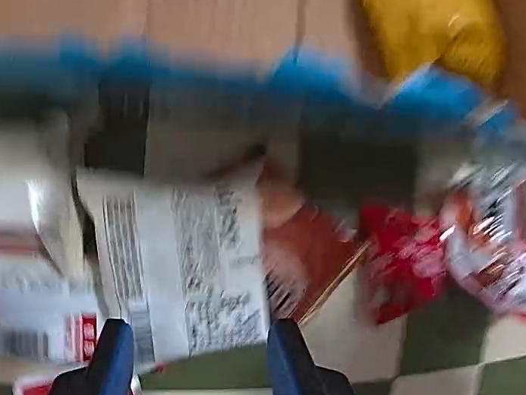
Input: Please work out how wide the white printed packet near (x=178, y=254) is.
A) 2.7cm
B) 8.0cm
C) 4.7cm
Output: B)
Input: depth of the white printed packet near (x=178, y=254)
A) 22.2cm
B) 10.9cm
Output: A)
